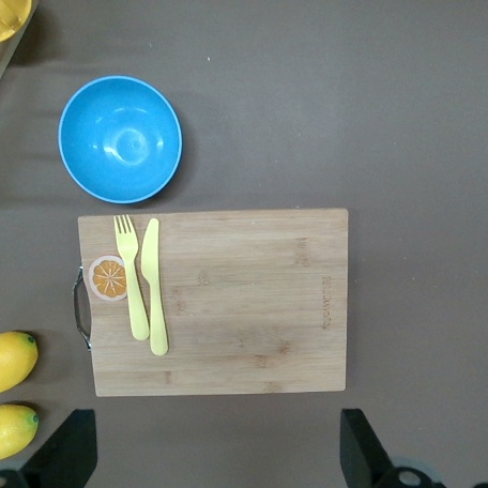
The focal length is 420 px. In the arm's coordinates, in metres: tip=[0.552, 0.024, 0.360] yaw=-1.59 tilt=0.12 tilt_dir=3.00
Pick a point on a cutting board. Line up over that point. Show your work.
Cutting board: at (255, 278)
Where the gripper would land: (241, 253)
Gap right in the image ≈ 0.017 m
Gap up in the image ≈ -0.033 m
Image right, in the arm's axes = (cos(yaw), sin(yaw)) = (cos(-1.59), sin(-1.59)) = (-0.019, -1.000)
Image up, in the arm's axes = (-sin(yaw), cos(yaw)) = (1.000, -0.019)
Move = gap right × image right + gap up × image up = 0.017 × (-0.019, -1.000) + (-0.033) × (1.000, -0.019) = (-0.033, -0.016) m
Target = tip + move = (0.552, 0.024) + (-0.033, -0.016) = (0.519, 0.008) m
Length of the move = √((-0.033)² + (-0.016)²) = 0.037 m
Lined up already (within 0.02 m)? 0.037 ≥ 0.02, so no
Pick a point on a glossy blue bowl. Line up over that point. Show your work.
Glossy blue bowl: at (119, 127)
Where the gripper would land: (241, 253)
Gap right in the image ≈ -0.139 m
Gap up in the image ≈ 0.150 m
Image right, in the arm's axes = (cos(yaw), sin(yaw)) = (cos(-1.59), sin(-1.59)) = (-0.019, -1.000)
Image up, in the arm's axes = (-sin(yaw), cos(yaw)) = (1.000, -0.019)
Move = gap right × image right + gap up × image up = -0.139 × (-0.019, -1.000) + 0.150 × (1.000, -0.019) = (0.153, 0.136) m
Target = tip + move = (0.552, 0.024) + (0.153, 0.136) = (0.705, 0.160) m
Length of the move = √(0.153² + 0.136²) = 0.205 m
Lined up already (within 0.02 m)? 0.205 ≥ 0.02, so no
